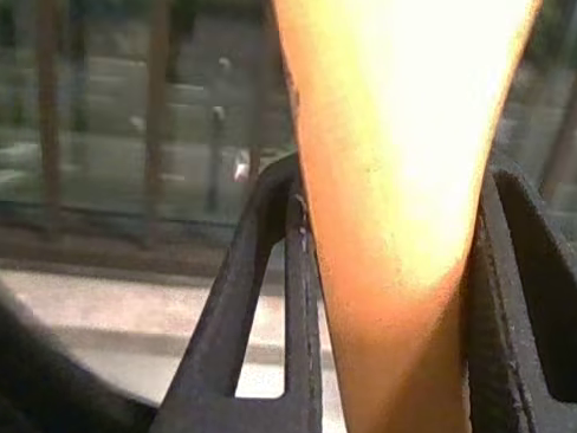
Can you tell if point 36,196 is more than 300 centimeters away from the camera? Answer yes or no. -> no
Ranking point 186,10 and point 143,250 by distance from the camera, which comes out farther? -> Point 143,250, by depth.
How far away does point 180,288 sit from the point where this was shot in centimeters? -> Roughly 109 centimeters.
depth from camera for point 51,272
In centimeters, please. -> It's 108 centimeters away.
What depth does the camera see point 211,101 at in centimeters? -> Point 211,101 sits about 98 centimeters away.
